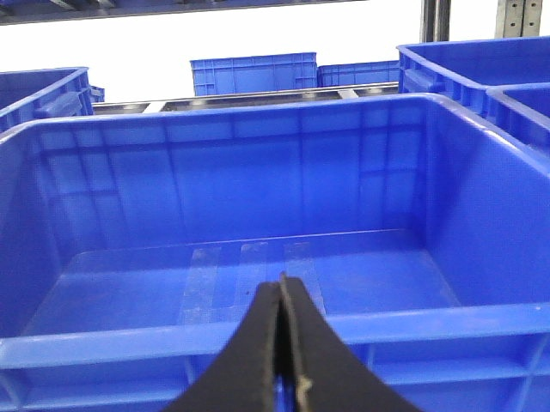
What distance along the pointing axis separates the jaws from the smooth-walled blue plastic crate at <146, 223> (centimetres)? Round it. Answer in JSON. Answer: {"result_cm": 34}
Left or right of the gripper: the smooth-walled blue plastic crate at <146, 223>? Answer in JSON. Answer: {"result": "left"}
